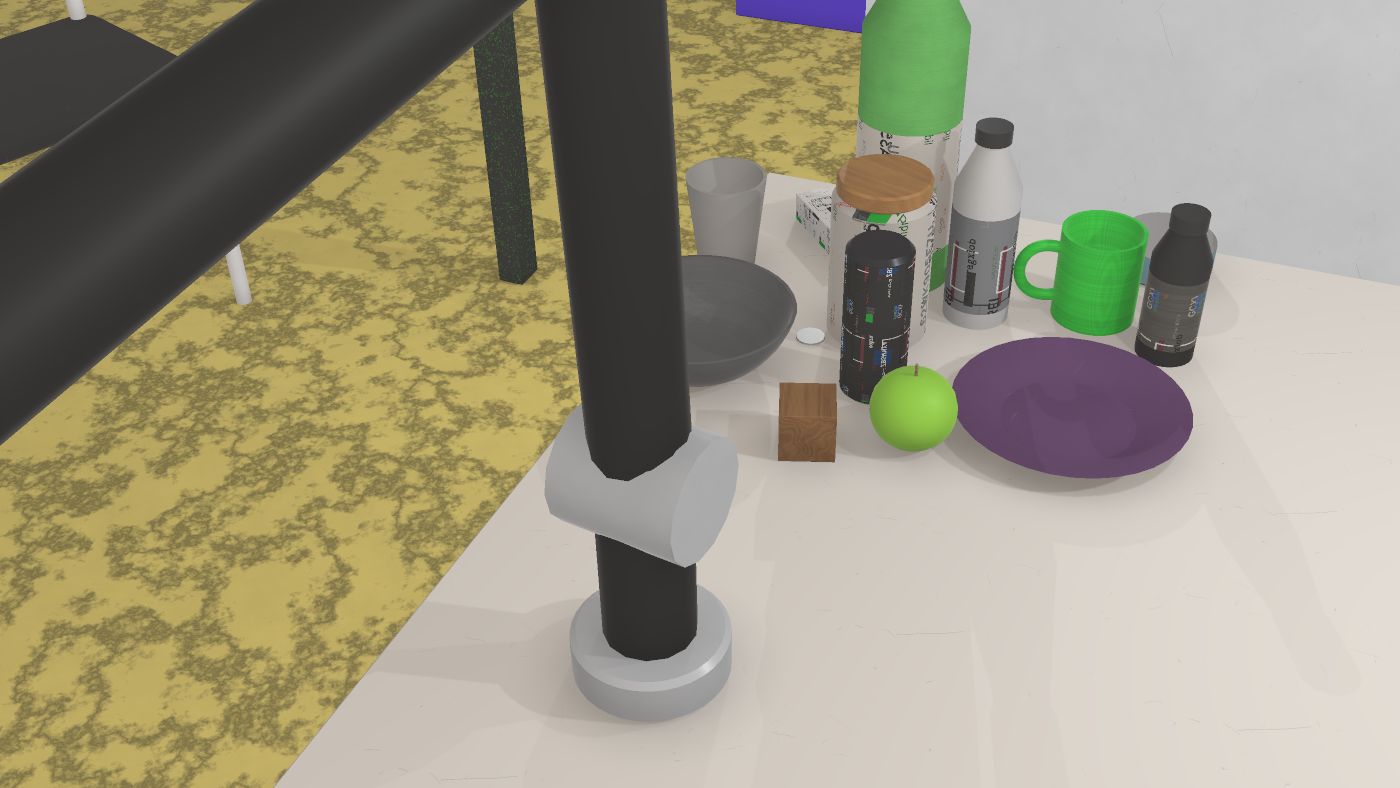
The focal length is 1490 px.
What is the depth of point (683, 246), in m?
2.94
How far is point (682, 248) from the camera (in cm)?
293.0
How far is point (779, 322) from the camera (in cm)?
122.7
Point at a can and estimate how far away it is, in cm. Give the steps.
Pixel: (875, 310)
Edge pixels: (873, 389), (881, 230)
Apparent size = sqrt((881 - 873)^2 + (389 - 230)^2) = 159 px
True size: about 12.6 cm
Distance from the camera = focal length * true size / apparent size = 1490 * 12.6 / 159 = 118.1 cm
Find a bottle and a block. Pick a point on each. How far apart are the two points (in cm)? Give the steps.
Bottle: at (1176, 289), depth: about 117.5 cm
Block: at (807, 422), depth: about 110.5 cm
Difference across the image: about 31.4 cm
Depth difference = 117.5 - 110.5 = 7.0 cm
Total distance = sqrt(difference across the image^2 + depth difference^2) = sqrt(31.4^2 + 7.0^2) = 32.2 cm
